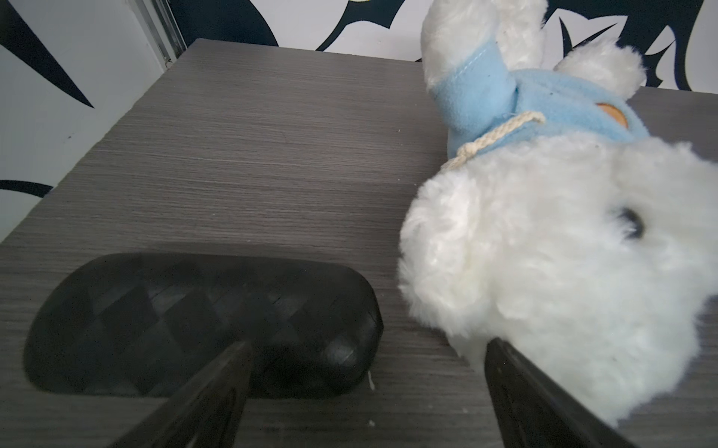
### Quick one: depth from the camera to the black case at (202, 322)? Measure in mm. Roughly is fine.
111 mm.

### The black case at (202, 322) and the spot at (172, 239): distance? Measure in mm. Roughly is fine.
88 mm.

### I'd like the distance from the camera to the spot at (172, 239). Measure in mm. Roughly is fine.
169 mm.

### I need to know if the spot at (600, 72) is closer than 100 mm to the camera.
No.

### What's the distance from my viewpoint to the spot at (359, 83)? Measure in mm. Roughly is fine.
320 mm.

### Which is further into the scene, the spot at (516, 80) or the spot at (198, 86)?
The spot at (198, 86).

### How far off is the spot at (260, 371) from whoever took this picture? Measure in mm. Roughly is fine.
110 mm.

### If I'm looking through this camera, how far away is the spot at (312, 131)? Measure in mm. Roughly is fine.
249 mm.

